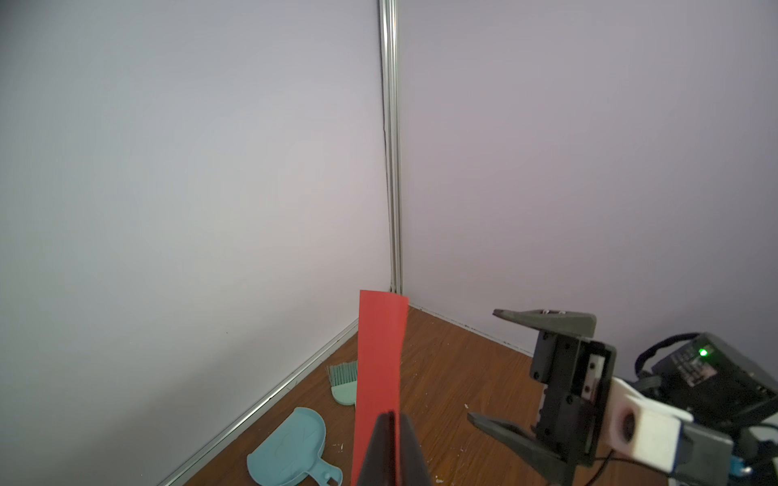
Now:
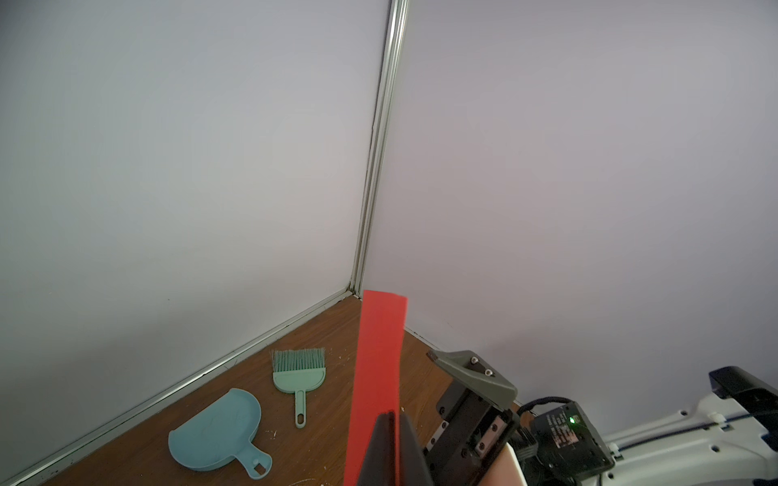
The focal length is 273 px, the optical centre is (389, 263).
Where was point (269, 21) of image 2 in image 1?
[268, 55]
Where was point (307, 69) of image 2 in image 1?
[311, 90]
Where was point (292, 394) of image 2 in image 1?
[352, 405]
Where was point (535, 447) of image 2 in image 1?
moved
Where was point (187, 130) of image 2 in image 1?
[216, 174]
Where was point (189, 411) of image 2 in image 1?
[261, 434]
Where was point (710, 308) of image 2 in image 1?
out of view
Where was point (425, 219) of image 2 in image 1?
[454, 206]
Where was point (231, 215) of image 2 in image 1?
[267, 243]
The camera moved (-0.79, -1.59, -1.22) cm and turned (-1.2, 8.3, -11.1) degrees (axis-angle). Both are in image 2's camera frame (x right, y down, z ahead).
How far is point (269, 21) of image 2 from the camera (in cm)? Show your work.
Same point in image 1: (268, 55)
Lens distortion: small, but non-square pixels can throw off triangulation
Depth by eye ≈ 44.9 cm
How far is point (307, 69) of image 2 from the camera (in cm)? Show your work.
Same point in image 1: (311, 90)
Lens distortion: small, but non-square pixels can throw off triangulation
Depth by eye ≈ 53.5 cm
